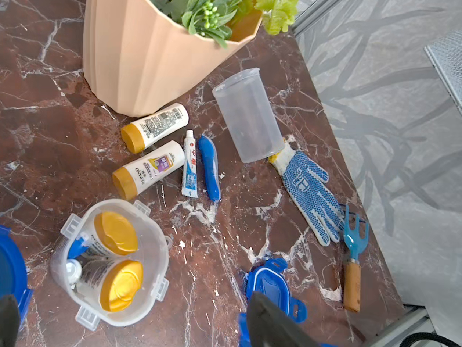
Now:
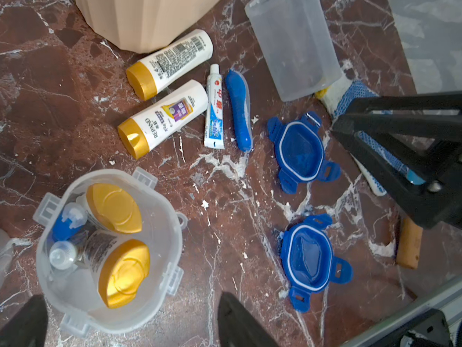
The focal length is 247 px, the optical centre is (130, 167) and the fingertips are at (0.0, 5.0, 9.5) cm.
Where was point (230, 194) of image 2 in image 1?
[203, 236]
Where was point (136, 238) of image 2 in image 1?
[131, 258]
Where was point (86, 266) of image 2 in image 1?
[86, 285]
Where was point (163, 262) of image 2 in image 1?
[153, 275]
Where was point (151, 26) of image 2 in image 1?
[144, 98]
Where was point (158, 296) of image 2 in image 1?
[149, 301]
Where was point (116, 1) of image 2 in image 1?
[119, 80]
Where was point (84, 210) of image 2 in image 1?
[90, 234]
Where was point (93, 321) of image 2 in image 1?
[101, 315]
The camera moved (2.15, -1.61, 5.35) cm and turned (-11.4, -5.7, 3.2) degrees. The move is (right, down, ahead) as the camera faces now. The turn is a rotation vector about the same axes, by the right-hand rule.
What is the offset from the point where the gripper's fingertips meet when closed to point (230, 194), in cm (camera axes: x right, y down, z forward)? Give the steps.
Match in image 1: (203, 236)
Lens distortion: small, but non-square pixels can throw off triangulation
Depth by eye ≈ 32.5 cm
Right of the camera ≈ 13.2 cm
Down from the camera ≈ 3.3 cm
Offset = (right, down, depth) - fingertips = (13.2, 3.3, 32.5) - (0.0, 5.0, 9.5) = (13.2, -1.7, 23.0) cm
Between the fingers? no
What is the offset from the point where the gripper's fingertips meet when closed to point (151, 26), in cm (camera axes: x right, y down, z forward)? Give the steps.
Match in image 1: (144, 98)
Lens distortion: small
Corrected for the turn = (144, 98) rotated by (11.4, 5.7, -3.2) degrees = (165, 39)
Shift in x = 165 - 151 = 14 px
Pixels from centre = 165 - 130 = 35 px
Depth = (focal length · move right - pixels from centre · move ahead) / shift = (247 · 2.15 - 35 · 5.35) / 14 = (531.05 - 187.25) / 14 = 343.8 / 14 = 24.6 cm
Right of the camera ≈ 2.1 cm
Down from the camera ≈ -13.1 cm
Offset = (right, down, depth) - fingertips = (2.1, -13.1, 24.6) - (0.0, 5.0, 9.5) = (2.1, -18.1, 15.1) cm
Between the fingers? no
